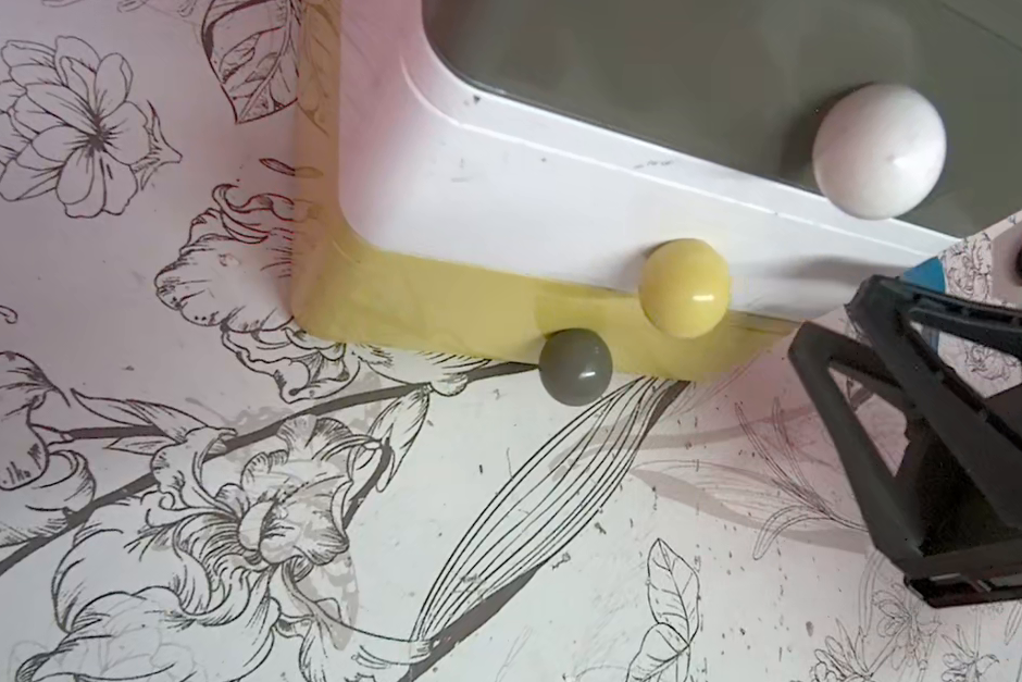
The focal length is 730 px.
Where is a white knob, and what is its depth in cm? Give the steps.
Position in the image: (882, 129)
Opposite edges: (812, 151), (945, 151)
Apparent size = 945 − 812 = 133 px
True size ≈ 3.1 cm
Distance from the camera = focal length × true size / apparent size = 730 × 3.1 / 133 = 17.0 cm
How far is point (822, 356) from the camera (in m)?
0.261
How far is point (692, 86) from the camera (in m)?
0.168
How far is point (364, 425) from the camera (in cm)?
27.0
